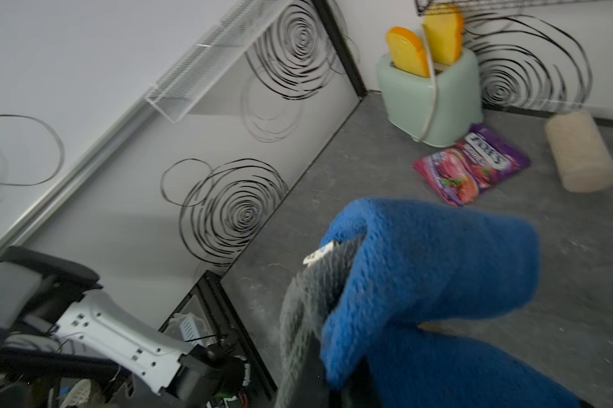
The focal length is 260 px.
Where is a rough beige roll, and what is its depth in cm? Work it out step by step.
Pixel: (588, 172)
Opposite edges: (570, 112), (595, 191)
Size in pixels = √((595 − 570)² + (191 − 112)²) = 83 px
True size ≈ 12.9 cm
Distance = focal length × true size ÷ size in pixels = 260 × 12.9 ÷ 83 = 40.4 cm
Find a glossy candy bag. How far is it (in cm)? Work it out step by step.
Pixel: (461, 170)
Opposite edges: (434, 188), (505, 142)
Size in pixels = √((505 − 434)² + (188 − 142)²) = 85 px
True size ≈ 16.5 cm
Distance = focal length × true size ÷ size in pixels = 260 × 16.5 ÷ 85 = 50.5 cm
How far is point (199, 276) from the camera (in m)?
0.748
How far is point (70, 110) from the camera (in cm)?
48.1
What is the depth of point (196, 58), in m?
0.550
